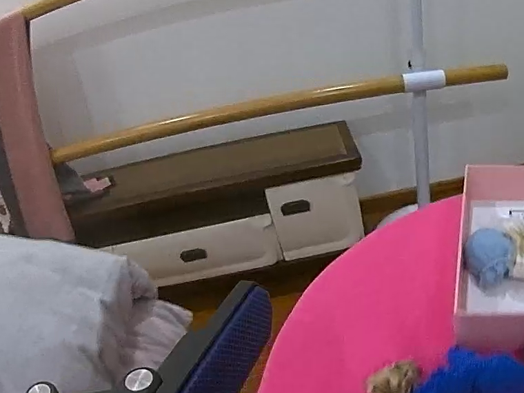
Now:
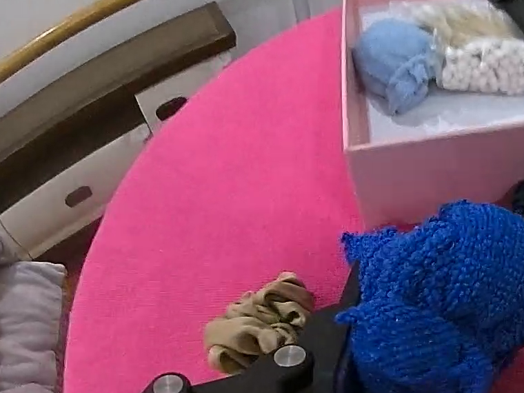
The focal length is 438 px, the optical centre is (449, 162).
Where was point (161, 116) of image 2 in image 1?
[285, 212]
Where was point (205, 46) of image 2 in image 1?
[334, 164]
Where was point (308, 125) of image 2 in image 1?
[432, 283]
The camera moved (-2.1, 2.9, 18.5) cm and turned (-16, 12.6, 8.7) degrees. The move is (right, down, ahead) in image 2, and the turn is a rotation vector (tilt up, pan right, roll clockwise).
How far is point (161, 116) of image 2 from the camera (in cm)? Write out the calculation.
Same point in image 1: (285, 212)
Lens distortion: too large to triangulate
Depth by eye ≈ 96.9 cm
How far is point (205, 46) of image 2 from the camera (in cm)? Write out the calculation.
Same point in image 1: (334, 164)
Lens distortion: too large to triangulate
Depth by eye ≈ 95.8 cm
